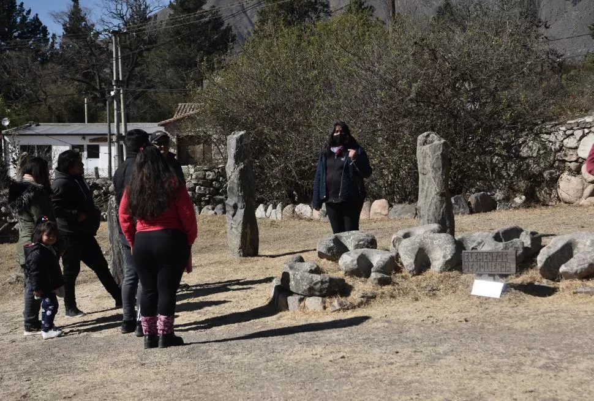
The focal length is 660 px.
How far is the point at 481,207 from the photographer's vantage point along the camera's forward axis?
13953 mm

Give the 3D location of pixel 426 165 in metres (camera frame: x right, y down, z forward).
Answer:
(1.65, -0.44, 8.41)

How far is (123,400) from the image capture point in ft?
14.1

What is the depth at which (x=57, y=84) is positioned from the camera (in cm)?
4969

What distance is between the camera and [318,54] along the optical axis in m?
18.8

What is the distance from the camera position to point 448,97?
48.2ft

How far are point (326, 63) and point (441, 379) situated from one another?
14637 mm

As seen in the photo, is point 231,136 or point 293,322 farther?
point 231,136

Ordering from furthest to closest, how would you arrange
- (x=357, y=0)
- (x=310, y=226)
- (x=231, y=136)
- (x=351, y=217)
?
1. (x=357, y=0)
2. (x=310, y=226)
3. (x=231, y=136)
4. (x=351, y=217)

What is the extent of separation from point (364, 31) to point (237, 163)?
11310mm

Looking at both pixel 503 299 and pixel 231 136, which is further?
pixel 231 136

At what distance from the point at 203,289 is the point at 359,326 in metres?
3.20

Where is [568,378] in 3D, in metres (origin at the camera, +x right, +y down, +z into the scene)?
(1.67, 1.10, 4.08)

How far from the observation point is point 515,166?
589 inches

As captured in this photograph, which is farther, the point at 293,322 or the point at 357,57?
the point at 357,57

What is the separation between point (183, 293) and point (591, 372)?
5.42 m

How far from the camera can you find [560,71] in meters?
20.7

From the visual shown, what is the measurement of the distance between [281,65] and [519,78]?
6.84 metres

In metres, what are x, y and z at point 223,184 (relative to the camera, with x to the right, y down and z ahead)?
(-2.27, -0.49, 20.56)

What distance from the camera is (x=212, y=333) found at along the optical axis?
20.5ft

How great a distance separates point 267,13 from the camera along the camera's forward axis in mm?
38125

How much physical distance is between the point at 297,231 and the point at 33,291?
24.9 ft

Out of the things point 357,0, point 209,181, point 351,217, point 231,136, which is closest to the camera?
point 351,217
